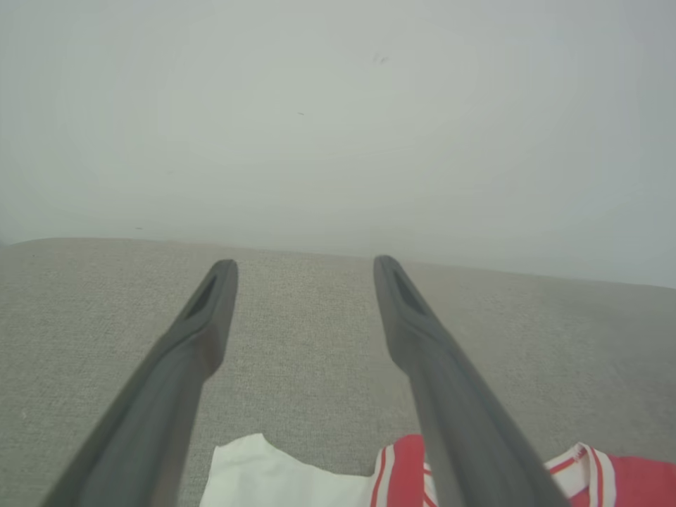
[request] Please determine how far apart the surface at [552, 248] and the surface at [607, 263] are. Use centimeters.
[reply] 14.3 centimeters
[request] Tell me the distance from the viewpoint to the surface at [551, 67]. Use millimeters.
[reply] 530 millimeters
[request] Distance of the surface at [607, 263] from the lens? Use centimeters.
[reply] 72.5 centimeters
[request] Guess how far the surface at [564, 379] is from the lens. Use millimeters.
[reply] 323 millimeters
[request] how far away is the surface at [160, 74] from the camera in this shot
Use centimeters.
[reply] 48.6 centimeters
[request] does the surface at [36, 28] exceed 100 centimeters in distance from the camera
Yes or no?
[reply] no
